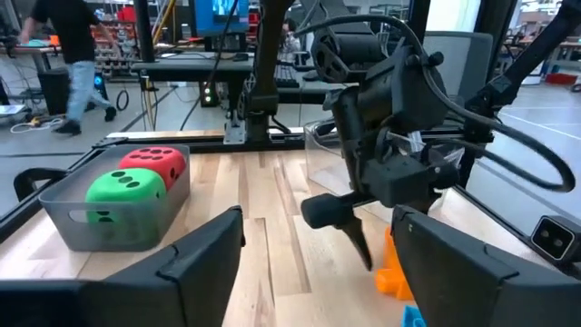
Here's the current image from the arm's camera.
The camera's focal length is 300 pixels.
[request] To get my fingers lined up with the green die, which way and how far do I move sideways? Measure in millimeters.
[reply] left: 222 millimeters
[request] From the tips of the fingers, how far forward along the approach axis is the green die? Measure in millimeters.
[reply] about 254 millimeters
